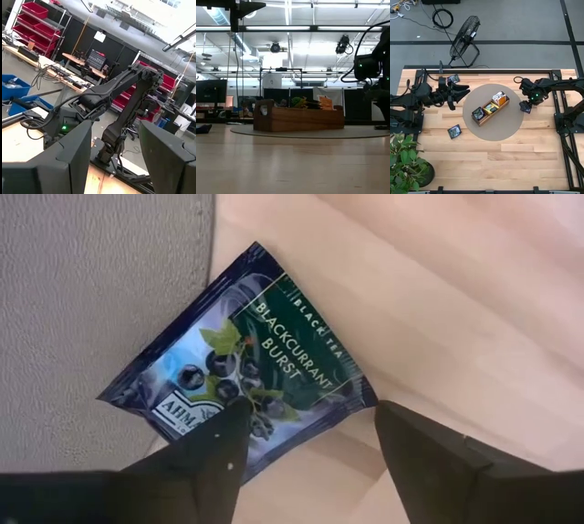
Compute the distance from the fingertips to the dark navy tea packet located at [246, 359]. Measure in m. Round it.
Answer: About 0.03 m straight-line.
